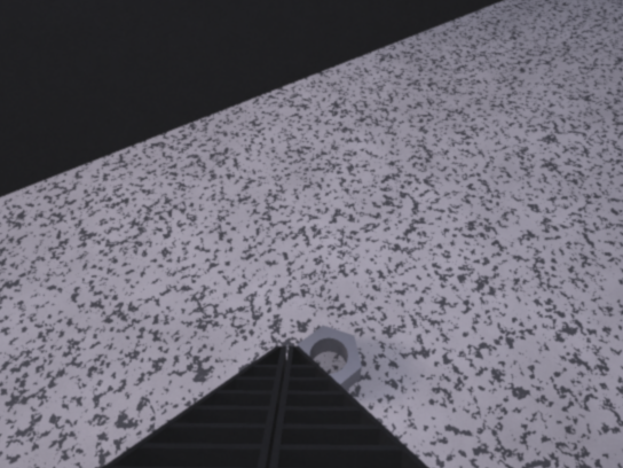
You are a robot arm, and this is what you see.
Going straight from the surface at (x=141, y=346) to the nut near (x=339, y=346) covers 11.8 centimeters.
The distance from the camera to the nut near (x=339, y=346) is 24.6 centimeters.
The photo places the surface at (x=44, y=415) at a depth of 23.7 centimeters.
